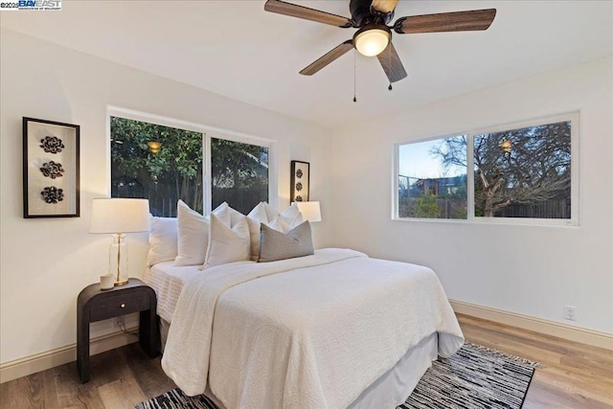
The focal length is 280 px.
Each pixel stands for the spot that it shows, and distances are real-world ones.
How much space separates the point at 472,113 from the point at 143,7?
127 inches

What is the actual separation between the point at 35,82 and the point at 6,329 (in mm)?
1819

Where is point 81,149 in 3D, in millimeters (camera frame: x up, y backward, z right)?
(448, -2322, -1843)

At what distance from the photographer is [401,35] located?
212cm

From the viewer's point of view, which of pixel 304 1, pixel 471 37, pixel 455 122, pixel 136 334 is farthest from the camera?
pixel 455 122

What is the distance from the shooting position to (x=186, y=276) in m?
2.14

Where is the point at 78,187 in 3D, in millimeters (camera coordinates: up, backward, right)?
(139, -2279, -1840)

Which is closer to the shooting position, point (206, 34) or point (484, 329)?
point (206, 34)

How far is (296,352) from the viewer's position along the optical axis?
3.92 ft

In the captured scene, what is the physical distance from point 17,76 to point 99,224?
124cm

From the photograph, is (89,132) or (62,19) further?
(89,132)

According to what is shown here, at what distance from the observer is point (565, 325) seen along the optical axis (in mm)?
2621

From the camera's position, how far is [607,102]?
245cm

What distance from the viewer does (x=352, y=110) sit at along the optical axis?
379 cm

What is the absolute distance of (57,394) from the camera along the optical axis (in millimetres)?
1850

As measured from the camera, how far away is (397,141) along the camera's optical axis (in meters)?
3.83

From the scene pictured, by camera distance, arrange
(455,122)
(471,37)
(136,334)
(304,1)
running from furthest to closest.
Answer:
(455,122) → (136,334) → (471,37) → (304,1)

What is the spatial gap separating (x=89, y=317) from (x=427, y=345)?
7.96 feet

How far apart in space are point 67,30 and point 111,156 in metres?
0.98

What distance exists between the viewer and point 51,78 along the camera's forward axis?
7.23ft

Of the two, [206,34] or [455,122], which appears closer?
[206,34]

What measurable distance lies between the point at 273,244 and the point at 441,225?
2.15 metres

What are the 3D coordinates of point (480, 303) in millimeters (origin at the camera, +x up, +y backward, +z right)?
(-1088, -3119, 1916)
